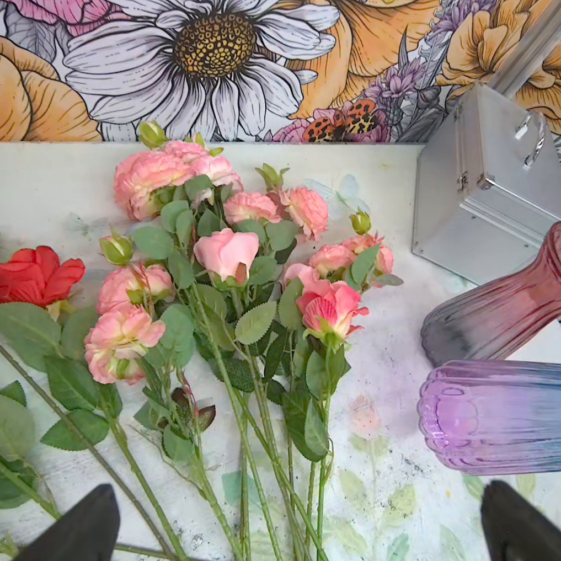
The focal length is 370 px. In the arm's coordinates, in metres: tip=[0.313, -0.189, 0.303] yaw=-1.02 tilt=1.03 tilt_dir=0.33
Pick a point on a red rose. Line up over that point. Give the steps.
Red rose: pixel (31, 280)
Where the gripper would land: (193, 520)
Offset right in the picture ≈ -0.170 m
Offset up in the picture ≈ 0.175 m
Picture right, in the arm's axes = (cos(yaw), sin(yaw)) = (cos(-1.02), sin(-1.02)) = (0.523, -0.852)
Picture up, in the arm's axes = (-sin(yaw), cos(yaw)) = (0.852, 0.523)
Move = offset right × picture right + offset up × picture up = -0.170 × (0.523, -0.852) + 0.175 × (0.852, 0.523) = (0.060, 0.236) m
New position = tip + move = (0.313, -0.189) + (0.060, 0.236) = (0.373, 0.047) m
Distance to move = √(0.060² + 0.236²) = 0.244 m
Lined up already (within 0.02 m)? 0.244 ≥ 0.02, so no
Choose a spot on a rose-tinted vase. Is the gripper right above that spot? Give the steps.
Rose-tinted vase: pixel (480, 326)
Where the gripper would land: (193, 520)
Offset right in the picture ≈ 0.306 m
Offset up in the picture ≈ 0.192 m
Picture right, in the arm's axes = (cos(yaw), sin(yaw)) = (cos(-1.02), sin(-1.02)) = (0.523, -0.852)
Picture up, in the arm's axes = (-sin(yaw), cos(yaw)) = (0.852, 0.523)
Move = offset right × picture right + offset up × picture up = 0.306 × (0.523, -0.852) + 0.192 × (0.852, 0.523) = (0.324, -0.160) m
New position = tip + move = (0.313, -0.189) + (0.324, -0.160) = (0.637, -0.349) m
Distance to move = √(0.324² + (-0.160)²) = 0.361 m
Lined up (within 0.02 m)? 0.361 ≥ 0.02, so no
